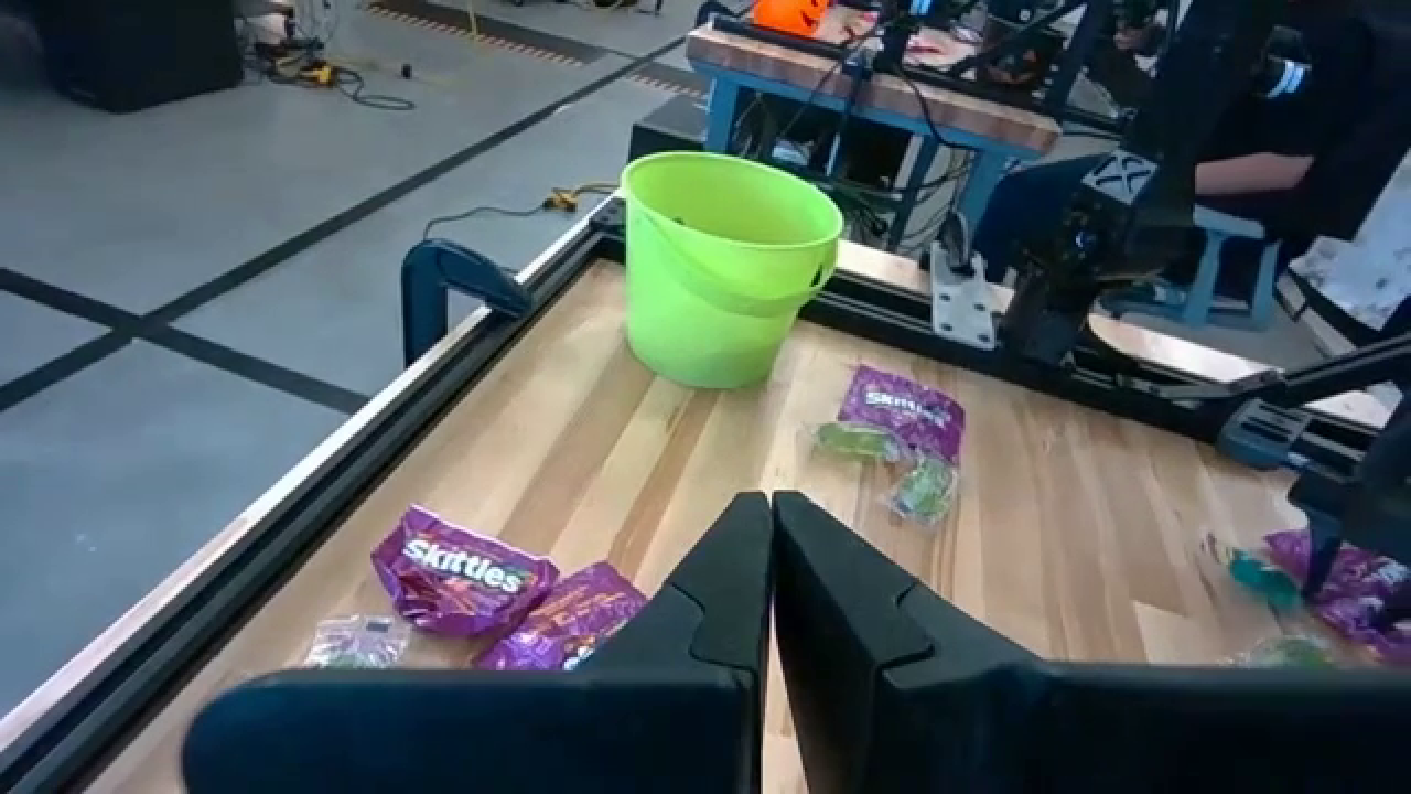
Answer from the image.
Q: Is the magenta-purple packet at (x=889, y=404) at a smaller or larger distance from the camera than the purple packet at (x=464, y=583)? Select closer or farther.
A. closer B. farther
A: B. farther
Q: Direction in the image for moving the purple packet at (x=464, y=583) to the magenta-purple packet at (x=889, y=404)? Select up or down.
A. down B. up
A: B. up
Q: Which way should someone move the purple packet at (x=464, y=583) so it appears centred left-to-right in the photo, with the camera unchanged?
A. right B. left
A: A. right
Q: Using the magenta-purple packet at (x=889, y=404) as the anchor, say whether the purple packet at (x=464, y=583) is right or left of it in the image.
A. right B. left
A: B. left
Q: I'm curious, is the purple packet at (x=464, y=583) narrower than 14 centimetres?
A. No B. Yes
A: B. Yes
